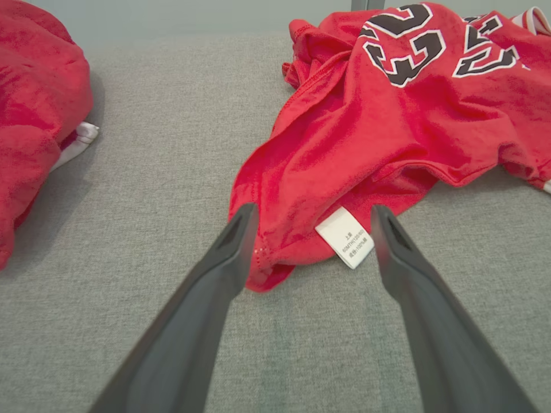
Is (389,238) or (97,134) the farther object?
(97,134)

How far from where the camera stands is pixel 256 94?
262 mm

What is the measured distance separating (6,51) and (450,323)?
30.6 cm

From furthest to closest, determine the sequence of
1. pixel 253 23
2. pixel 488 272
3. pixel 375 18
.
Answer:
pixel 253 23, pixel 375 18, pixel 488 272

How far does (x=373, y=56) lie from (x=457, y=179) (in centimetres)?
13.2

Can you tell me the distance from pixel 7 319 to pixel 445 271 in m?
0.259

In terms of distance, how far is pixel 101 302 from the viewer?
6.75 inches

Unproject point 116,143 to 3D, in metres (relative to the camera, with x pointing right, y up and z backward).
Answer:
(-0.131, 0.053, -0.242)

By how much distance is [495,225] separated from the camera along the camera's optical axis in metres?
0.167

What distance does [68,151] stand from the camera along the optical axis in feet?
0.766

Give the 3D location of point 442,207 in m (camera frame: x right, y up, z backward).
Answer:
(0.113, -0.001, -0.177)

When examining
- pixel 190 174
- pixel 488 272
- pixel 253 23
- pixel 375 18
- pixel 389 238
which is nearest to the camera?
pixel 389 238

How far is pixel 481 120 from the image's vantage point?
167mm

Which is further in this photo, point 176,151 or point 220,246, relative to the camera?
point 176,151

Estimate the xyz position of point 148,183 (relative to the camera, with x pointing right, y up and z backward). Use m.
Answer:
(-0.092, 0.017, -0.214)

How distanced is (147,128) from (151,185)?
6.7 cm

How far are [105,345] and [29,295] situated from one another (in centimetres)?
6.3

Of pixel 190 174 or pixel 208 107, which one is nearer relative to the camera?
pixel 190 174

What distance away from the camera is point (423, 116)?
0.666 ft

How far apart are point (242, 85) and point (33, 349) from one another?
247 millimetres

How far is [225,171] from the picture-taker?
211mm

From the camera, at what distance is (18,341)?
165 millimetres

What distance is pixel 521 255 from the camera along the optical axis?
0.156 metres
